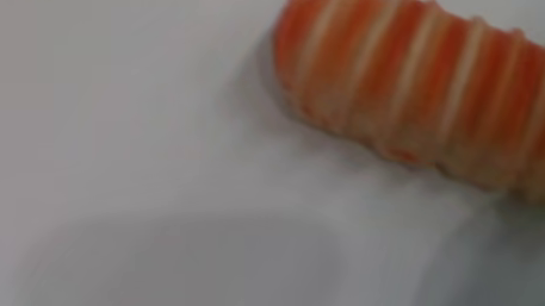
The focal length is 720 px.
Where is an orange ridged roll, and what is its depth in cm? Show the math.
Position in the image: (443, 91)
Edges: (434, 165), (483, 21)
Size in pixels = √((483 - 434)² + (165 - 21)²) = 152 px
Physical size ≈ 5.7 cm
Distance = focal length · physical size / size in pixels = 720 · 5.7 / 152 = 27.0 cm
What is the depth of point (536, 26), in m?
0.318
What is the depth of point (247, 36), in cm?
30.7
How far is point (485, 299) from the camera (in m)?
0.253
